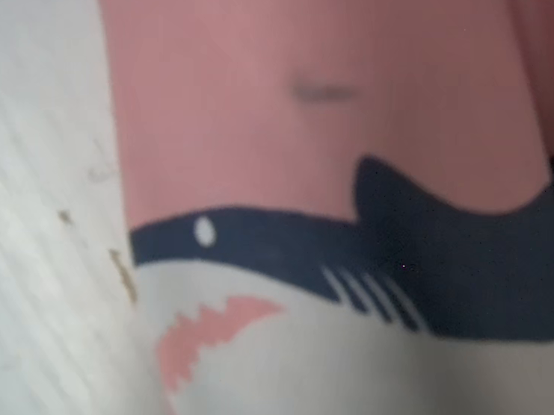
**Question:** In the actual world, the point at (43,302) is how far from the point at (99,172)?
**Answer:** About 22 millimeters.

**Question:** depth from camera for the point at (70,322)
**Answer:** About 93 millimeters.

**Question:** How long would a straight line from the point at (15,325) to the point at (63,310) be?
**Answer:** About 8 millimeters.

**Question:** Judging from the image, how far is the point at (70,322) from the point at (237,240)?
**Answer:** About 46 millimeters.

